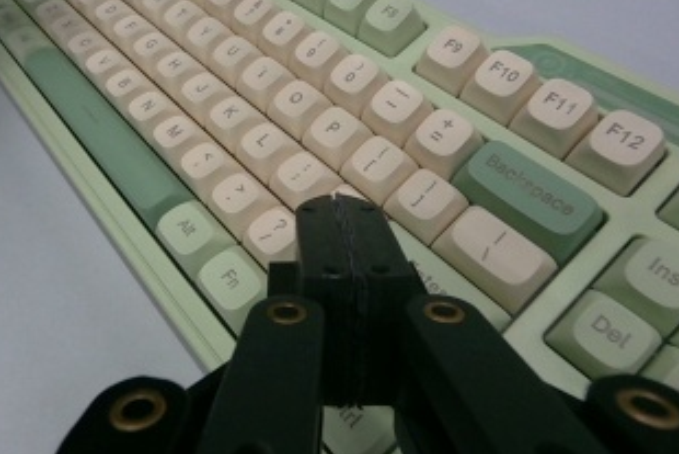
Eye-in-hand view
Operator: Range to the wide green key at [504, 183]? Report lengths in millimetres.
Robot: I'd say 130 millimetres.
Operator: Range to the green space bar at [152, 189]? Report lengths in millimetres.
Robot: I'd say 158 millimetres.
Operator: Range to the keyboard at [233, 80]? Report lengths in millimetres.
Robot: I'd say 180 millimetres.
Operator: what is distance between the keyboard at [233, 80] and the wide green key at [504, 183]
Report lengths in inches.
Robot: ~4 inches
